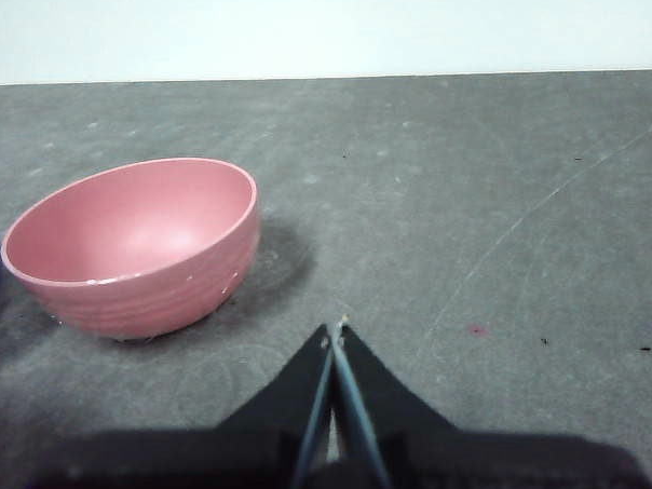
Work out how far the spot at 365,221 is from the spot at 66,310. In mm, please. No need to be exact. 229 millimeters
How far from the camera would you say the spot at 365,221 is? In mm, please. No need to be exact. 404 millimeters
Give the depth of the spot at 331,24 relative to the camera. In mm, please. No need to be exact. 728 millimeters
